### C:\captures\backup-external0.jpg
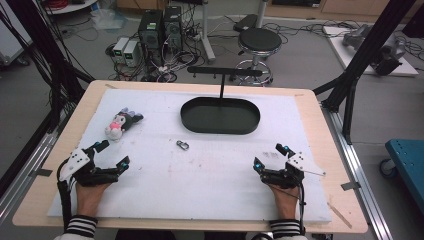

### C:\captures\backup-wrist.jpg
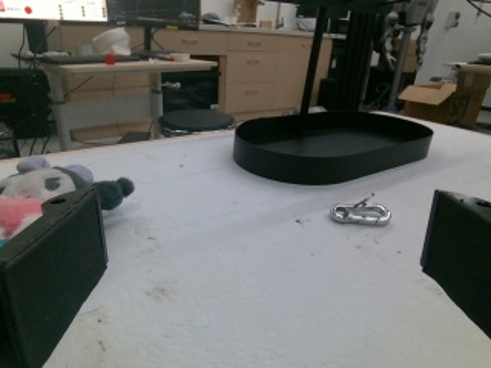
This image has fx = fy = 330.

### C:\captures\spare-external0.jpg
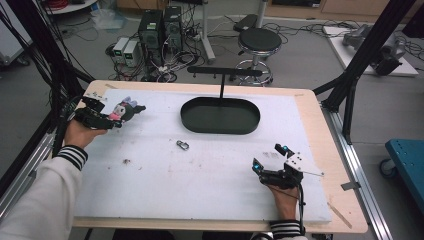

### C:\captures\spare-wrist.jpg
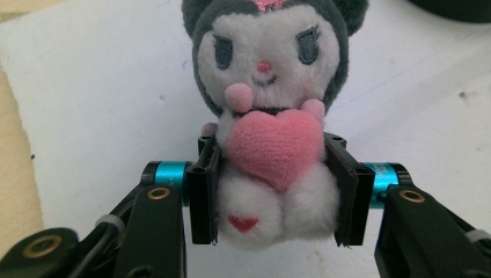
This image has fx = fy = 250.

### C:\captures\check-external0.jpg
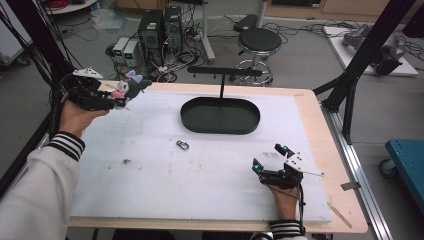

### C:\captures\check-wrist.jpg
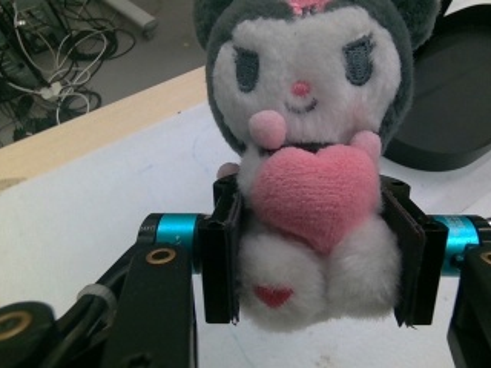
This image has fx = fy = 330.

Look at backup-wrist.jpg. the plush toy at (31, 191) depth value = 17.6 centimetres
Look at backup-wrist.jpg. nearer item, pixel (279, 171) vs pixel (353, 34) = pixel (279, 171)
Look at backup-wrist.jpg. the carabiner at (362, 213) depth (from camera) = 28.1 centimetres
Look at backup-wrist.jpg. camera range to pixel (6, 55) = 241.5 centimetres
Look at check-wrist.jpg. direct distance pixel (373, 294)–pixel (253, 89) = 5.1 centimetres
